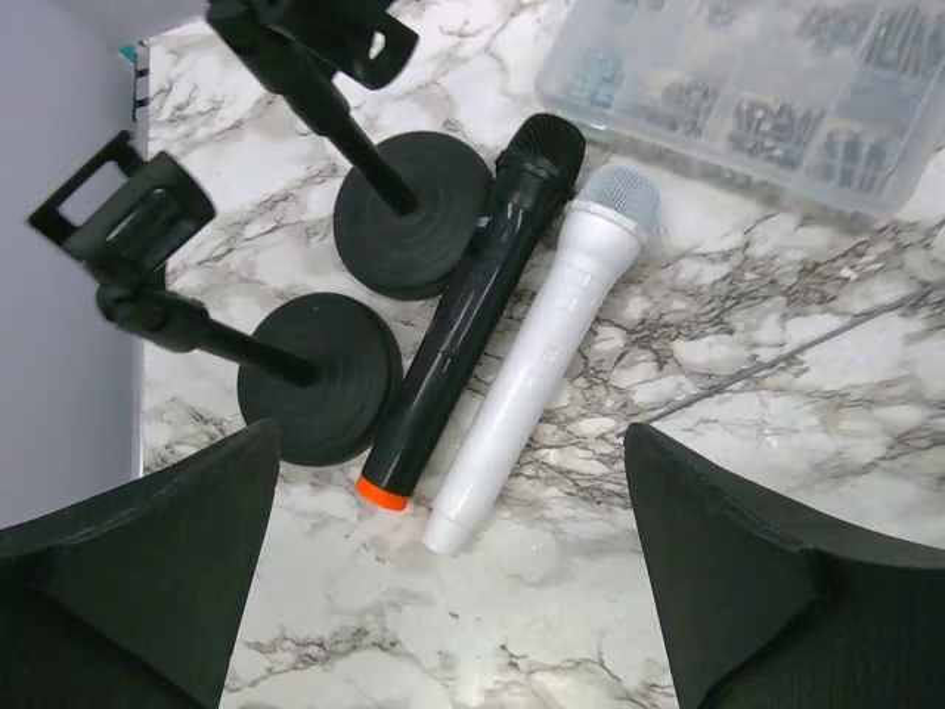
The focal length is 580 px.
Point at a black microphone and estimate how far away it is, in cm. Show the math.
Pixel: (539, 166)
Edge pixels: (364, 495), (565, 121)
Span in the image = √((565 − 364)² + (495 − 121)²) = 425 px
Physical span ≈ 23.8 cm
Distance = focal length × physical span / span in the image = 580 × 23.8 / 425 = 32.5 cm
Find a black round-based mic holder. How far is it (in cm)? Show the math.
Pixel: (405, 257)
Edge pixels: (370, 289), (441, 134)
Span in the image = √((441 − 370)² + (289 − 134)²) = 170 px
Physical span ≈ 10.9 cm
Distance = focal length × physical span / span in the image = 580 × 10.9 / 170 = 37.2 cm
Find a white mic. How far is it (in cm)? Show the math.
Pixel: (609, 228)
Edge pixels: (423, 541), (636, 173)
Span in the image = √((636 − 423)² + (541 − 173)²) = 425 px
Physical span ≈ 22.9 cm
Distance = focal length × physical span / span in the image = 580 × 22.9 / 425 = 31.3 cm
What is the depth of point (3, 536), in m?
0.077
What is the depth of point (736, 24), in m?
0.316
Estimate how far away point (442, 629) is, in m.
0.331
